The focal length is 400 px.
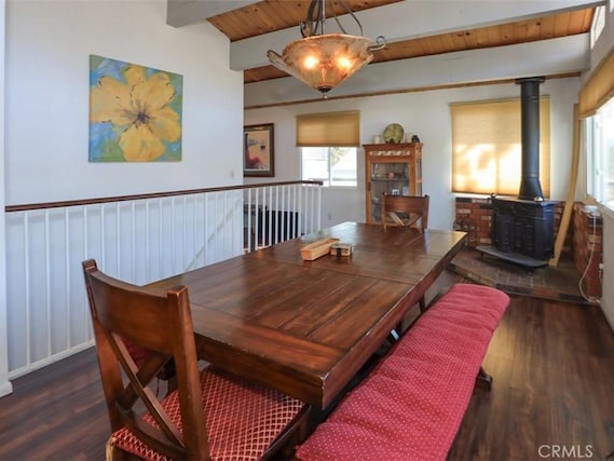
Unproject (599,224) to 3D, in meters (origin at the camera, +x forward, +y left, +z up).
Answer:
(3.76, -2.67, 0.06)

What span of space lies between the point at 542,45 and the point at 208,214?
4.18 metres

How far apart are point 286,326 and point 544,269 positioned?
14.6 ft

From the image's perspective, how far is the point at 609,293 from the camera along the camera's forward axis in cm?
335

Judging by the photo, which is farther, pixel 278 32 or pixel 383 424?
pixel 278 32

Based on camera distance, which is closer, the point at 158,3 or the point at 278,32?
the point at 158,3

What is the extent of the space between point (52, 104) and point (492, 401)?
11.6 ft

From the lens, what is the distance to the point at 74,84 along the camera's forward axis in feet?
10.1

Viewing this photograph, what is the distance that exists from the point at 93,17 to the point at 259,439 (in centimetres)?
345

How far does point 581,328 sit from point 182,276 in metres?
3.11

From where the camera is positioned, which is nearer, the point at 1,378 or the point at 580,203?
the point at 1,378

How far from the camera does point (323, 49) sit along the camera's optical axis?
2.11 meters

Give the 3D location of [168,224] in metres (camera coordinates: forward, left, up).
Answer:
(3.93, 1.38, 0.06)

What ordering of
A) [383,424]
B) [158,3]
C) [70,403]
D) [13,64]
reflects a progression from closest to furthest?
[383,424] → [70,403] → [13,64] → [158,3]

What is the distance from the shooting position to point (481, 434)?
1.93 metres

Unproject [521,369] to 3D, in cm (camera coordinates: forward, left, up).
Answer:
(256, -134, -87)

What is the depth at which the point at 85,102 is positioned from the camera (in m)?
3.15

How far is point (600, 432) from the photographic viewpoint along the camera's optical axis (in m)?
1.95

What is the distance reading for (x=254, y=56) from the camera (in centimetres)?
448

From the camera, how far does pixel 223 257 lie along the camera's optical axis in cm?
462

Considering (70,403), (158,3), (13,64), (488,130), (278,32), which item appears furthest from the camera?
(488,130)

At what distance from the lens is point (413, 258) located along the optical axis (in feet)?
7.08

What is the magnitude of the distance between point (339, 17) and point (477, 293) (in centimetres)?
314
